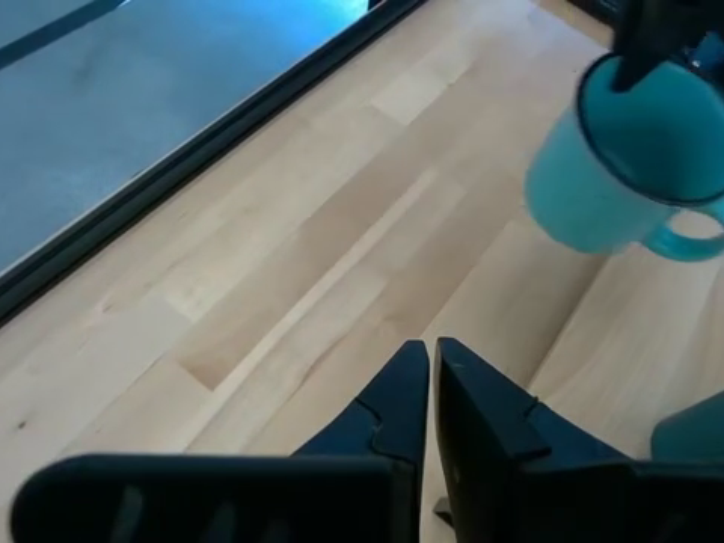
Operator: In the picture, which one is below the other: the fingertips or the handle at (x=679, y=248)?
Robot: The fingertips
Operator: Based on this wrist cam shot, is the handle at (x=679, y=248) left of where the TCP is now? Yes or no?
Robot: No
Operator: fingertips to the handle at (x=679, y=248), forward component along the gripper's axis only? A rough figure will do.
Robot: 8 inches
